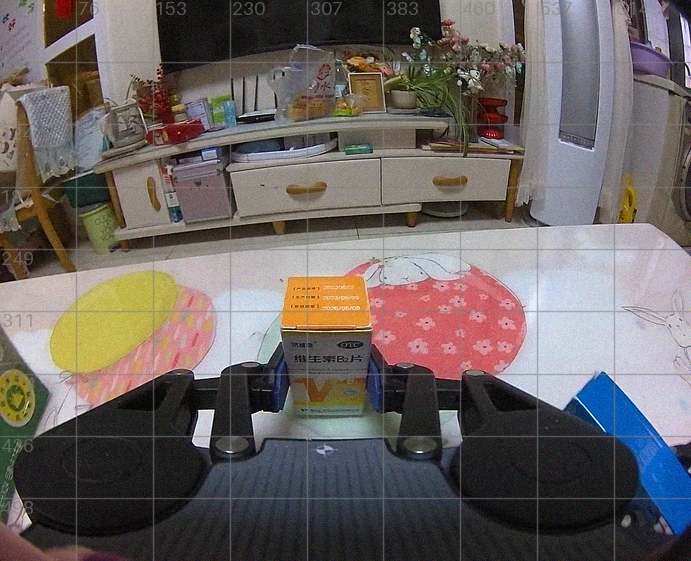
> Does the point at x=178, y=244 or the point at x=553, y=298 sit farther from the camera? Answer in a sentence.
The point at x=178, y=244 is farther.
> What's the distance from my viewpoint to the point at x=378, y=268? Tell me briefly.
23.1 cm from the camera.
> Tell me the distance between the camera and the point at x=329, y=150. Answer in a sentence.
It's 104.9 cm away.
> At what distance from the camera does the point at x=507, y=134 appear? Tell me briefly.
Somewhere near 116.9 cm.
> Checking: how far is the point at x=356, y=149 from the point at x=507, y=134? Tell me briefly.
About 74.6 cm, straight-line.
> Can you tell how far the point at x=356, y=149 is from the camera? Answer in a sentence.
That's 102.1 cm.
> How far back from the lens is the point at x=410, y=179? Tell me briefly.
About 106.5 cm.
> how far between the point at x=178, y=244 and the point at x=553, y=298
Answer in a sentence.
That's roughly 125.2 cm.
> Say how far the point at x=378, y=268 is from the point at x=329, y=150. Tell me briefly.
Close to 92.2 cm.
